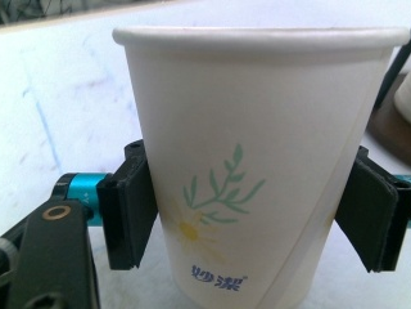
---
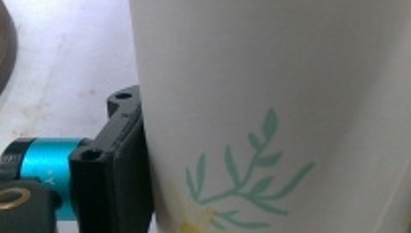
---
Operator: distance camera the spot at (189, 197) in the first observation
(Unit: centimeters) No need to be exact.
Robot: Around 7 centimetres.
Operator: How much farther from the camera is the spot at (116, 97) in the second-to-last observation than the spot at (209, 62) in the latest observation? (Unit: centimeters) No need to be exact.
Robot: 14 centimetres.
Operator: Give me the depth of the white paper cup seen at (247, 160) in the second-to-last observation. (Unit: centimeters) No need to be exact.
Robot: Around 6 centimetres.
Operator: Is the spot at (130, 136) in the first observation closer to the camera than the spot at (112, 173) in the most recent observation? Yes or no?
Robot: No.
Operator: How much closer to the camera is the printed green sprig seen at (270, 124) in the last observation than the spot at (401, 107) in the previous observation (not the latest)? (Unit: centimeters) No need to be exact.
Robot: 11 centimetres.
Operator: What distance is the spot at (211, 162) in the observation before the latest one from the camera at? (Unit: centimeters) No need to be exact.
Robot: Around 6 centimetres.
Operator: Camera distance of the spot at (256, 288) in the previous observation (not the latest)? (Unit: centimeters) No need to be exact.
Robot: Around 8 centimetres.
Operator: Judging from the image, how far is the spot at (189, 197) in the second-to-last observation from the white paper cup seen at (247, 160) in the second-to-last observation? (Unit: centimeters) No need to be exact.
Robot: Around 2 centimetres.
